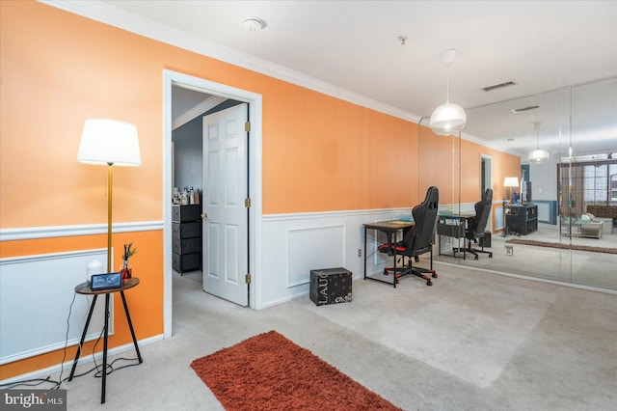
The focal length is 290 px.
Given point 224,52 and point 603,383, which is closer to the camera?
point 603,383

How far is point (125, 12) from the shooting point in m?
2.18

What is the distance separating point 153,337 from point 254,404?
1.19 meters

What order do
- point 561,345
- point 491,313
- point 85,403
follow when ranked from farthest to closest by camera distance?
point 491,313 → point 561,345 → point 85,403

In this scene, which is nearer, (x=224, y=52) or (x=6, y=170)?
(x=6, y=170)

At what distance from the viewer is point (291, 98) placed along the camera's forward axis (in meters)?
3.31

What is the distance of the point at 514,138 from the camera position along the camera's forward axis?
178 inches

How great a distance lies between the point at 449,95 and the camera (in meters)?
4.03

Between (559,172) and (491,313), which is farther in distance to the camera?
(559,172)

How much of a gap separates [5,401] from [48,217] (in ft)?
3.50

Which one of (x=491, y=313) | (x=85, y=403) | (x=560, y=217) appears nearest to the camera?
(x=85, y=403)

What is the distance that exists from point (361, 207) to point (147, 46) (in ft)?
10.0

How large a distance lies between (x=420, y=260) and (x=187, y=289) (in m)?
3.88

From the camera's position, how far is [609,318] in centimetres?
280

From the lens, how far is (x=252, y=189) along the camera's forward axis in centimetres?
304

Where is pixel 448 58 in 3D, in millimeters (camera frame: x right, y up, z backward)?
(1363, 1428, -2822)

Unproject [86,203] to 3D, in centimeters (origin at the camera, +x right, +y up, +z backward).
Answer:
(-157, 2, -206)

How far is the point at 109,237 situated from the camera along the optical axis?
1879 mm

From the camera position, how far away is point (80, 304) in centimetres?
204

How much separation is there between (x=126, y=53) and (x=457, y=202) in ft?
15.9

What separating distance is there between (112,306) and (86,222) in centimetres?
65

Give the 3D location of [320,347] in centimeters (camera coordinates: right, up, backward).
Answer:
(9, -111, -226)

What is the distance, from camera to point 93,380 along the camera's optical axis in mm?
1861
